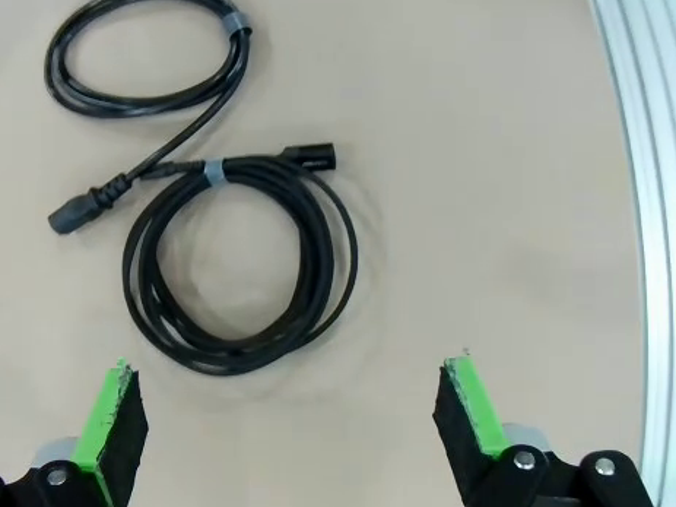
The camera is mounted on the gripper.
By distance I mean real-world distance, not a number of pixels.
Point column 246, row 290 and point column 672, row 481 are 0.47 m apart.
By my estimate, point column 89, row 405 is 0.34 m from the camera.
The z-distance from the camera to point column 301, row 333 is 0.31 m.
Along the camera's viewing axis, point column 272, row 291 is 0.33 m out.
The vector from point column 272, row 291 to point column 301, row 333 has a length of 0.03 m.
The camera sees point column 672, row 481 at a depth of 0.44 m.
The camera's distance to point column 246, row 290 comes out to 0.33 m.
